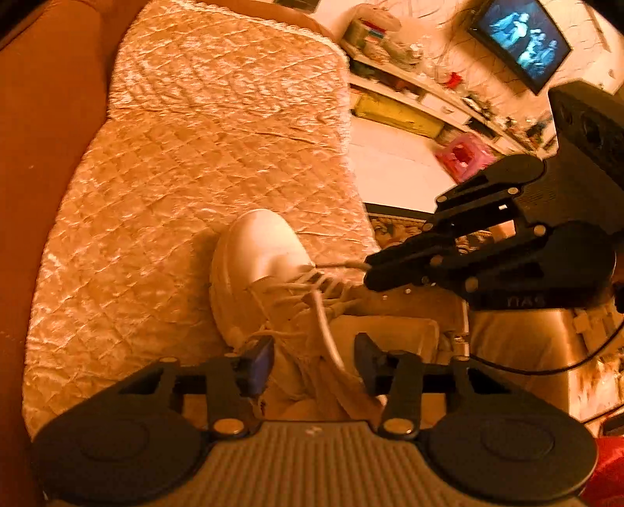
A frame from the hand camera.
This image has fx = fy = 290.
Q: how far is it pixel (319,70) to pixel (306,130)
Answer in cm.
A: 15.5 centimetres.
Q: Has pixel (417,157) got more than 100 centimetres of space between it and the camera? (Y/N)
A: Y.
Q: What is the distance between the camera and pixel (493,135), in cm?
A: 186.4 centimetres.
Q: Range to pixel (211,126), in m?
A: 0.472 metres.
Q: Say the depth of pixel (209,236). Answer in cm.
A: 34.8 centimetres.
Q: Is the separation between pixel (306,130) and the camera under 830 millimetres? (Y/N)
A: Y.
